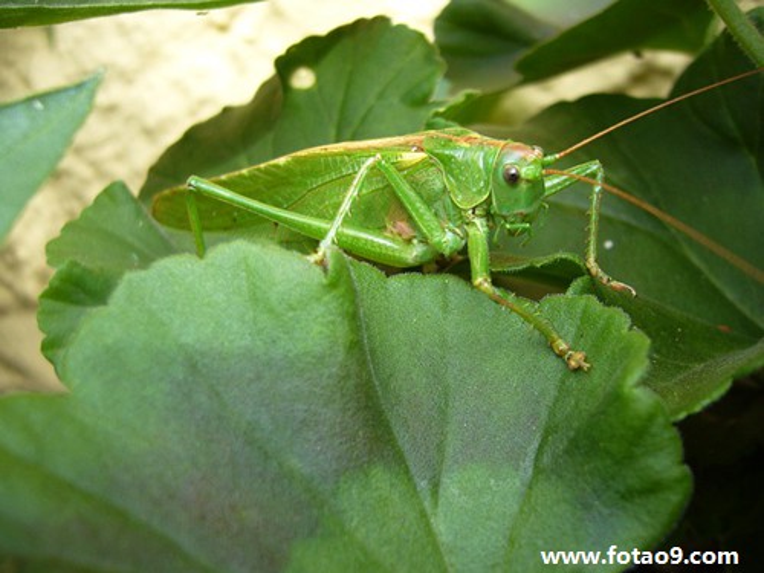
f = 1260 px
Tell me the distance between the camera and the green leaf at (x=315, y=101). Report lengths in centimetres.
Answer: 15.2
